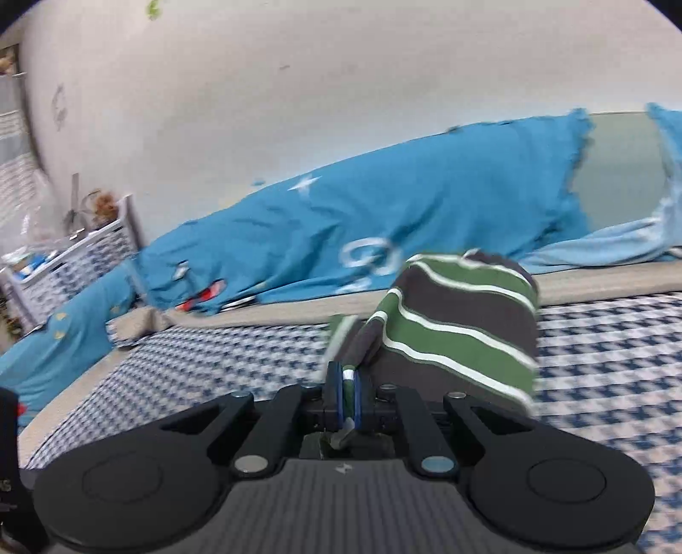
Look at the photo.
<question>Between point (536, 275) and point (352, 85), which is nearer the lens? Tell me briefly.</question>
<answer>Point (536, 275) is closer.</answer>
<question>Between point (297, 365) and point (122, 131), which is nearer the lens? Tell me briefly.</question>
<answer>Point (297, 365) is closer.</answer>
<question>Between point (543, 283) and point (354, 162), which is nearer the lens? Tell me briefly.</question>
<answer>Point (543, 283) is closer.</answer>
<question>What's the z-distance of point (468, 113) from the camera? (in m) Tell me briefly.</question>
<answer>Roughly 0.326 meters from the viewpoint.</answer>
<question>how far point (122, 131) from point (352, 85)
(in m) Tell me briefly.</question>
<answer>0.642 meters</answer>
